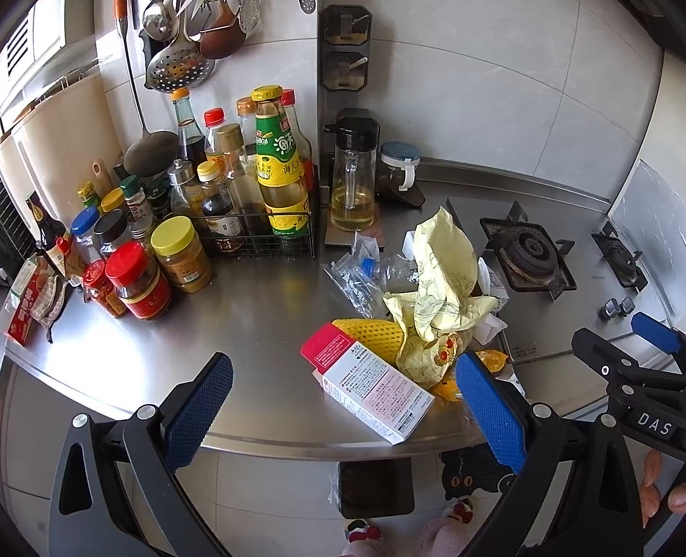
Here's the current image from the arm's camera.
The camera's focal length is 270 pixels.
Depth of the red-and-white carton at pixel (368, 386) from the viewer?
[1] 0.263 metres
[2] 0.517 metres
1

Measure how far point (158, 356) and the red-and-white carton at pixel (368, 386) are from each other.
[1] 0.307 metres
[2] 1.147 metres
[3] 0.159 metres
[4] 0.594 metres
1

Does point (158, 356) fall at a range of less than 0.5 metres from the camera?
[1] Yes
[2] No
1

what is distance of point (290, 104) to the camera
[1] 0.217 metres
[2] 0.336 metres
[3] 0.140 metres
2

Estimate the camera's range to point (186, 97).
[1] 2.626 metres
[2] 1.277 metres
[3] 0.302 metres
[4] 0.621 metres
3

What's the camera's distance to point (399, 270)?
[1] 1.340 metres
[2] 0.719 metres
[3] 0.386 metres
[4] 2.495 metres
3

I need to know which is nearer the camera, point (468, 481) or point (372, 113).
[1] point (372, 113)
[2] point (468, 481)
1

